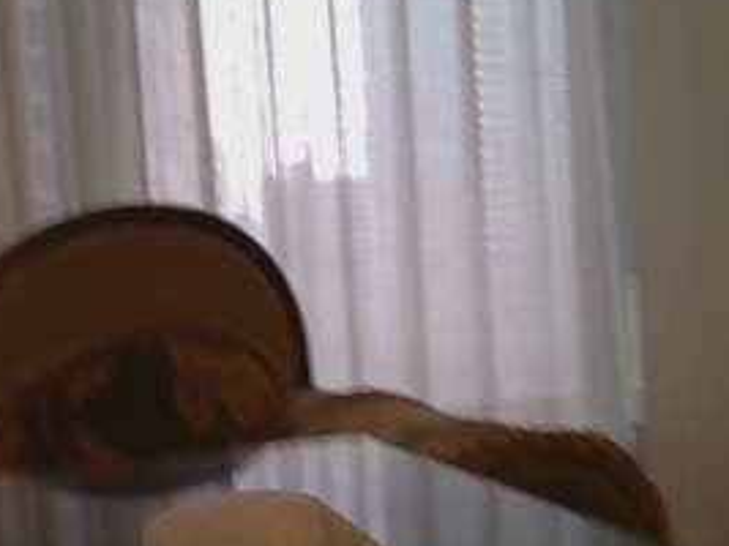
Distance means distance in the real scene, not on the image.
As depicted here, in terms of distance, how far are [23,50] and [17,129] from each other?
0.179m

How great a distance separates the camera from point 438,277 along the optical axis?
2683 millimetres

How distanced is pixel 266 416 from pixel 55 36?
1208 millimetres

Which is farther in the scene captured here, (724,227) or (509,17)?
(509,17)

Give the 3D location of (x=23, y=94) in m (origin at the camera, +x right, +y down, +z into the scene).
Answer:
(-0.767, -0.403, 2.374)

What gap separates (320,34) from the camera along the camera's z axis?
2625mm

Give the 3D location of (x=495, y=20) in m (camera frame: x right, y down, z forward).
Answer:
(0.323, -0.630, 2.788)

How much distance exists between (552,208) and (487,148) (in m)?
0.233

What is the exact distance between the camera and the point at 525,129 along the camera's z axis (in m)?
2.796

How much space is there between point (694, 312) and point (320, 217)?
89.5 cm

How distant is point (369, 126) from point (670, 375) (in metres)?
0.925

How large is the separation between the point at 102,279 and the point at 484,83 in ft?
4.282

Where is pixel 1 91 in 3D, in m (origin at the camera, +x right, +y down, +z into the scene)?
(-0.812, -0.407, 2.358)

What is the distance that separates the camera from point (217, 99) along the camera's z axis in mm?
2532

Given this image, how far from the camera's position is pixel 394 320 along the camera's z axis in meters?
2.644

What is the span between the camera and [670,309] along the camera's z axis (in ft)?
7.369

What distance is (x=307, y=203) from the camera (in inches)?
102.08

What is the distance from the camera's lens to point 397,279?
2652mm

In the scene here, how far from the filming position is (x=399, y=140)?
267.1 centimetres
